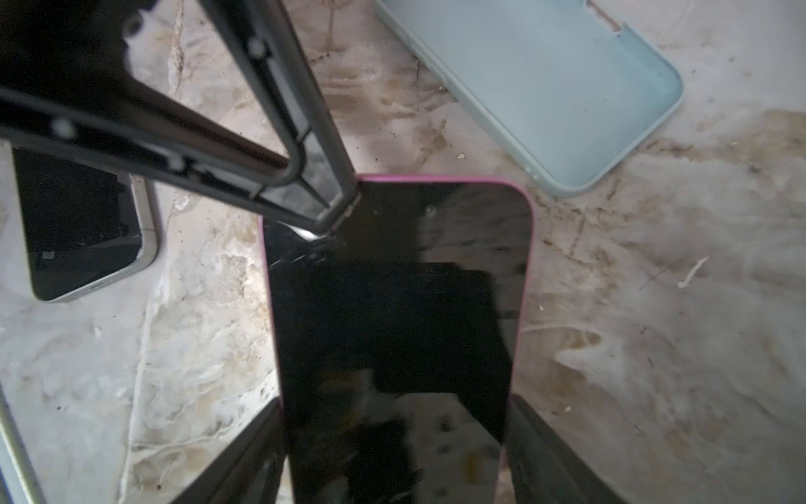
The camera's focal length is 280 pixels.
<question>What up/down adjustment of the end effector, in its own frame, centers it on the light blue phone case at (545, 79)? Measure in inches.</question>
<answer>Up 3.8 inches</answer>
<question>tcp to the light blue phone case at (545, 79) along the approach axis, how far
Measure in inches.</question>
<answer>3.9 inches</answer>
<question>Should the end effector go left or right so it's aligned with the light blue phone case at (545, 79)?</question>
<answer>Right</answer>
